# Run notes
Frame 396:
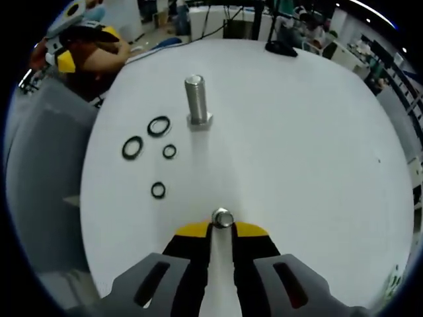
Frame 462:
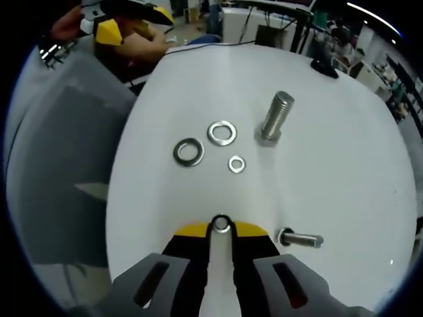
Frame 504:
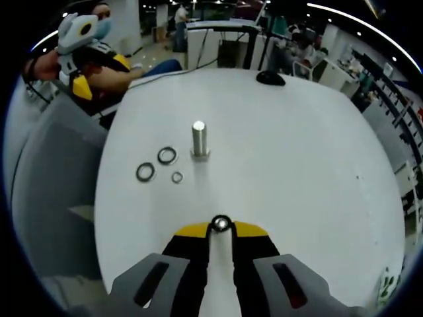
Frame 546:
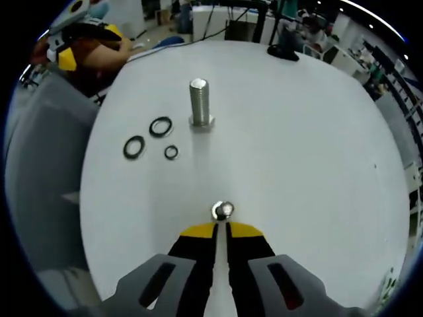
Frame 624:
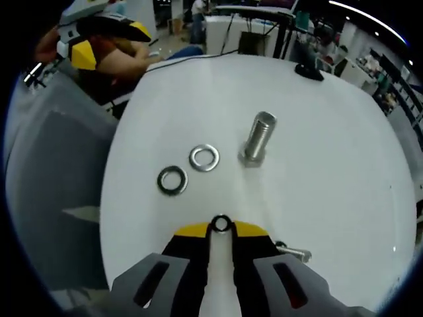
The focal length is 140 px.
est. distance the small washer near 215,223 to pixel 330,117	29.4cm
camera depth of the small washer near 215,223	12.8cm
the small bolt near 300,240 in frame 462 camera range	8.4cm
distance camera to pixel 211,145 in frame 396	16.0cm
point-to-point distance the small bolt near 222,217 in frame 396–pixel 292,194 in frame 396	7.9cm
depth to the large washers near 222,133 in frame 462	16.8cm
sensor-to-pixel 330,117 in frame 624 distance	20.7cm
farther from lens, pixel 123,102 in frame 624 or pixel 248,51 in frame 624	pixel 248,51 in frame 624
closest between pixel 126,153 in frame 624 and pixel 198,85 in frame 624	pixel 126,153 in frame 624
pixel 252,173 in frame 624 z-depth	15.5cm
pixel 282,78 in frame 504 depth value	38.0cm
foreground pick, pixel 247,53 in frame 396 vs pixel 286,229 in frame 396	pixel 286,229 in frame 396
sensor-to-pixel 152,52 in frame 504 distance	271.3cm
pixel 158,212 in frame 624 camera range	13.5cm
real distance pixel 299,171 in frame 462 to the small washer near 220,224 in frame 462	10.6cm
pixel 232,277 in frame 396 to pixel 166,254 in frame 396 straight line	8.7cm
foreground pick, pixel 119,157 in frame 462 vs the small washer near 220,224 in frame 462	the small washer near 220,224 in frame 462
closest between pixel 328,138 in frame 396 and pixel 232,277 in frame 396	pixel 232,277 in frame 396
